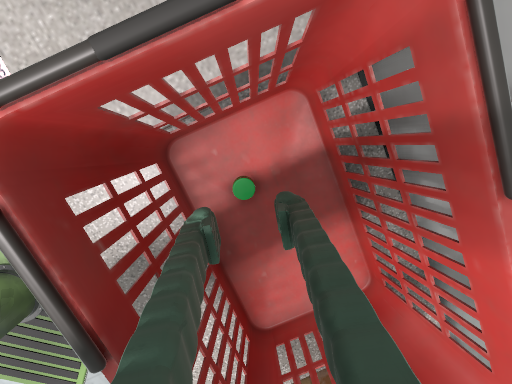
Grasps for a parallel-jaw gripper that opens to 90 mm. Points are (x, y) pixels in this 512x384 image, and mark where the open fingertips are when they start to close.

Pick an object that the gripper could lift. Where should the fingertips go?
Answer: [[226, 187], [261, 186]]

